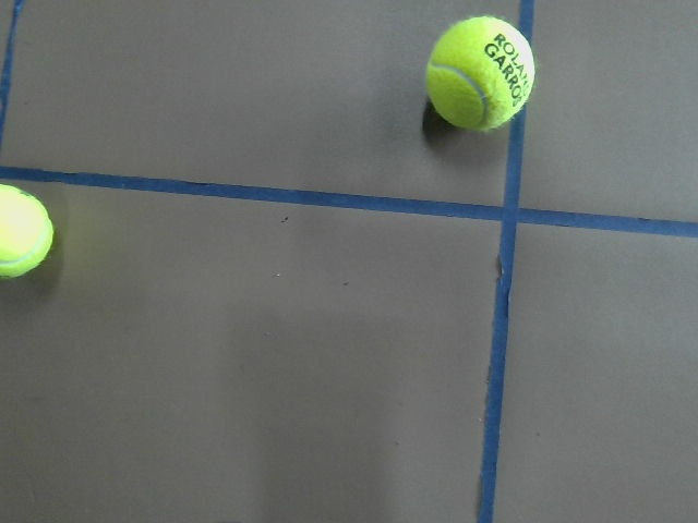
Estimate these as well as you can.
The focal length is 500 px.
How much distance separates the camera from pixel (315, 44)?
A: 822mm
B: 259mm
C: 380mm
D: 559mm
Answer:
C
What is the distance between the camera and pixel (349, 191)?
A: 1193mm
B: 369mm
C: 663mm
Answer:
B
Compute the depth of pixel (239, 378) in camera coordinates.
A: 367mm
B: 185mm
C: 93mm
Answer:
A
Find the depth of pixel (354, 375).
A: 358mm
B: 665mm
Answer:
A
